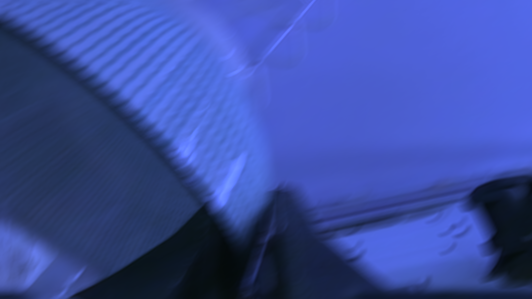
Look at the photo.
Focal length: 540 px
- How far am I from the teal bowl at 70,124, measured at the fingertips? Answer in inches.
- 2.4 in
